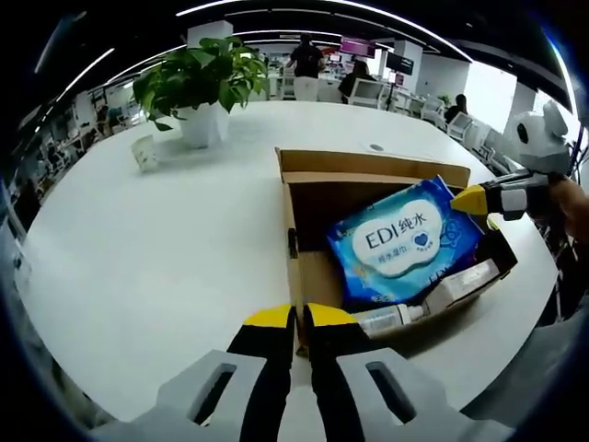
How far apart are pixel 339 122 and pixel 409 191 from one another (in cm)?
54.2

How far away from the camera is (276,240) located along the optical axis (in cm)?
25.8

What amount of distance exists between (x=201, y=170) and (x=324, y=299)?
358mm

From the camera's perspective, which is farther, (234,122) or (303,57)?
(303,57)

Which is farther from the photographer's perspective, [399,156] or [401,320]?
[399,156]

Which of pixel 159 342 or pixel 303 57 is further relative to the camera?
pixel 303 57

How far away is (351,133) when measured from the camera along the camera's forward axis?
560mm

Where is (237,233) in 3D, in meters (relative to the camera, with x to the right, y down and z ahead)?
(-0.089, 0.020, 0.263)

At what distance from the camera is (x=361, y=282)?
0.182 metres

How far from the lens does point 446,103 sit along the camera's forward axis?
2.866 m

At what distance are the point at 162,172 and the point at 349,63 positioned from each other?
133.08 inches

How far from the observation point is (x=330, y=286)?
0.696 feet

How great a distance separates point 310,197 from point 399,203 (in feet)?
0.343

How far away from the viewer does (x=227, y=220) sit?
0.279m

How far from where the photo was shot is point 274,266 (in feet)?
0.757

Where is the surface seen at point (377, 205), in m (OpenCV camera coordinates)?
(0.089, -0.015, 0.215)

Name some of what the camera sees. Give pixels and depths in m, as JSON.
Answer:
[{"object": "tabletop", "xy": [166, 239], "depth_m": 0.244}, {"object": "wipes pack", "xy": [405, 240], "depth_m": 0.182}]

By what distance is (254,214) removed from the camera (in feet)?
0.954
